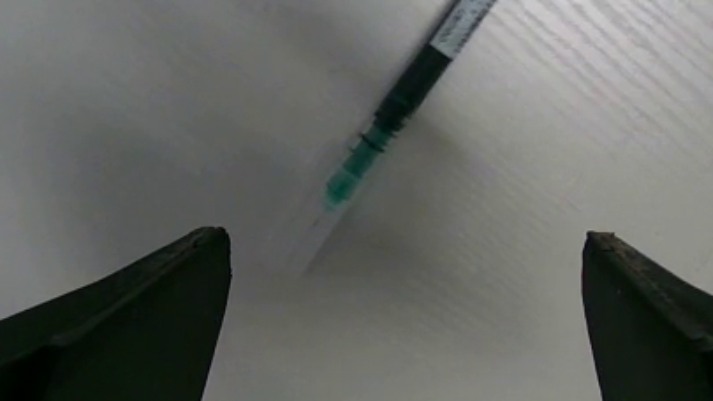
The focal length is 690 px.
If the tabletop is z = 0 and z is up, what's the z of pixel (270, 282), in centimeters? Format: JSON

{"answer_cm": 0.0}

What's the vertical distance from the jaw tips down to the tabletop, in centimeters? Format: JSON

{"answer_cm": 6.5}

